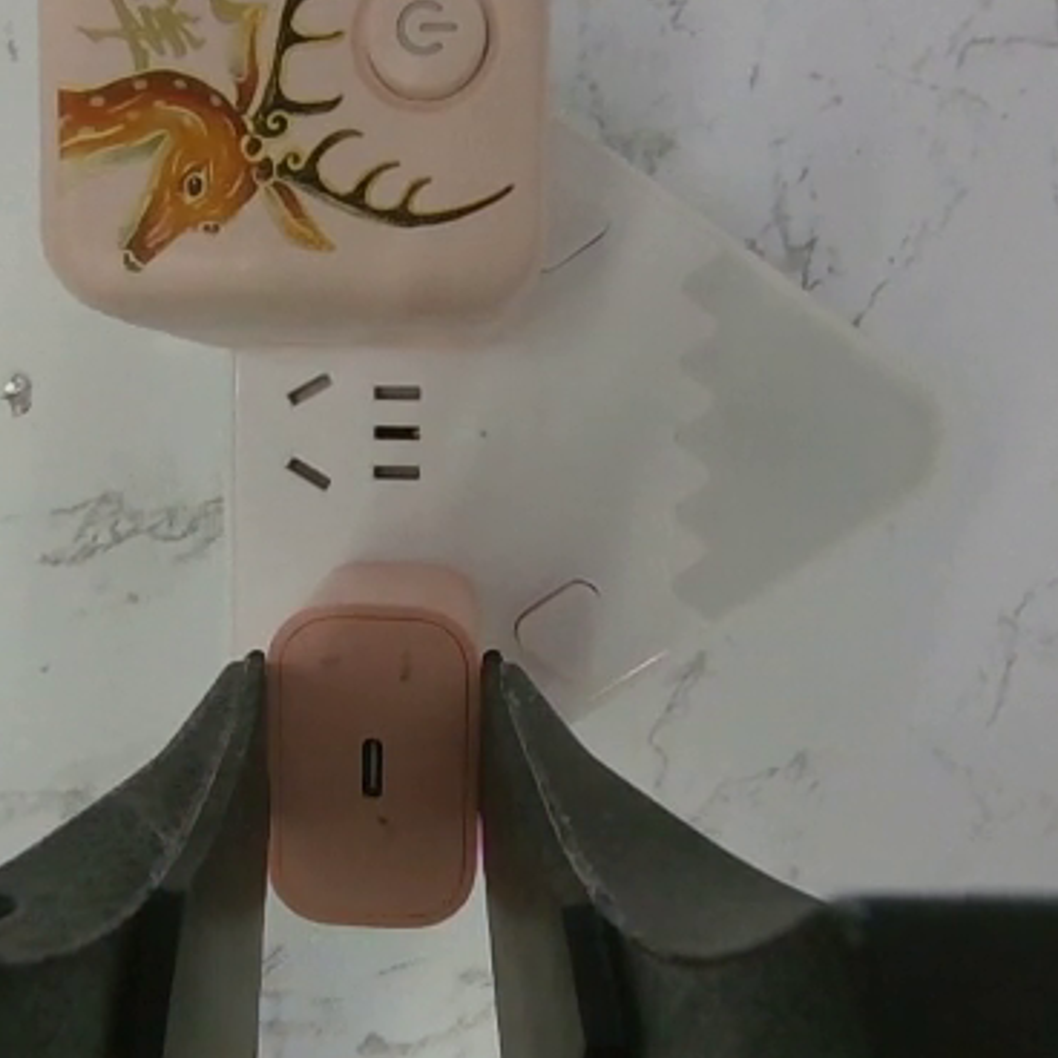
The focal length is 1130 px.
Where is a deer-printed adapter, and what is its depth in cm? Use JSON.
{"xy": [300, 93], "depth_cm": 11.8}
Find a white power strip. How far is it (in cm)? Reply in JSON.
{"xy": [587, 366], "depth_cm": 17.6}
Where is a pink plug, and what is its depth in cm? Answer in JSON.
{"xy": [380, 792], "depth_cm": 14.0}
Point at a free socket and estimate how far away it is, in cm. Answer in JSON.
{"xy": [360, 429], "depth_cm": 17.5}
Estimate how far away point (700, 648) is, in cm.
22.8
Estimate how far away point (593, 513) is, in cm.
18.2
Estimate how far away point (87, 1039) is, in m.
0.047
